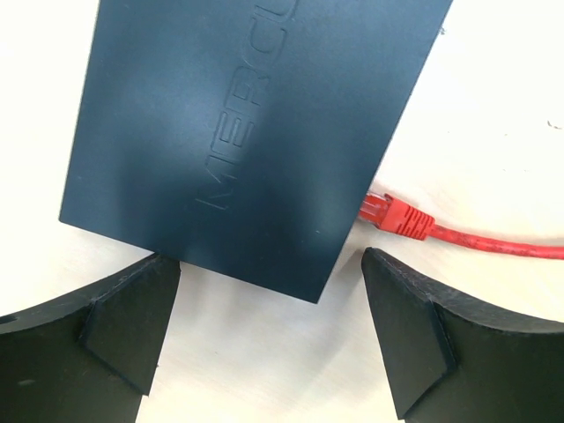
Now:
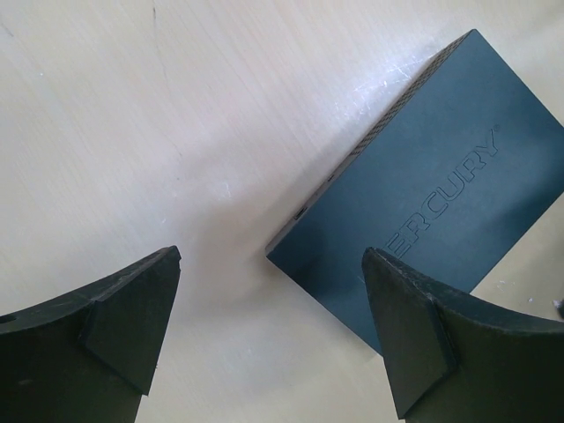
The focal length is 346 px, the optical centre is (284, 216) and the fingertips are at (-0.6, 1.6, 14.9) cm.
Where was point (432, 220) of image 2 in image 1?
[269, 70]
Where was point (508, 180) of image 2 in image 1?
out of view
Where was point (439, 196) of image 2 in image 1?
[263, 25]
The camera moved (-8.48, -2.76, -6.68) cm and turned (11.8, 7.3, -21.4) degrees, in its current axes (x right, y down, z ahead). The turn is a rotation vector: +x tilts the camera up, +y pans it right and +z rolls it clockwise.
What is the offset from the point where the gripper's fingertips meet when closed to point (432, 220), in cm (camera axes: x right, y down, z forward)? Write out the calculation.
Match in image 1: (269, 70)
Lens distortion: small
Without the rotation = (269, 70) rotated by (-11.8, -7.3, 21.4) degrees = (266, 143)
Parallax in x = 266 - 432 = -166 px
Pixels from centre = 266 - 284 = -18 px
Depth = (focal length * move right - pixels from centre * move ahead) / parallax = (346 * (-8.48) - (-18) * (-6.68)) / (-166) = (-2934.08 - 120.24) / (-166) = -3054.32 / (-166) = 18.4 cm
Right of the camera = (x - centre x) * depth / focal length = (432 - 284) * 18.4 / 346 = 7.9 cm
Down from the camera = (y - centre y) * depth / focal length = (220 - 216) * 18.4 / 346 = 0.2 cm
Offset = (right, down, depth) - fingertips = (7.9, 0.2, 18.4) - (-0.6, 1.6, 14.9) = (8.5, -1.4, 3.5) cm
Is that point where the fingertips would close? no
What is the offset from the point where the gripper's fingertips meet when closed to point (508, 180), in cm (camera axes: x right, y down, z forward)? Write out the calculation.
Match in image 1: out of view, so can't triangulate
Depth ~ 18.7 cm
Right of the camera ~ 12.3 cm
Down from the camera ~ -2.0 cm
Offset = (right, down, depth) - fingertips = (12.3, -2.0, 18.7) - (-0.6, 1.6, 14.9) = (12.9, -3.6, 3.8) cm
Is that point where the fingertips would close? no
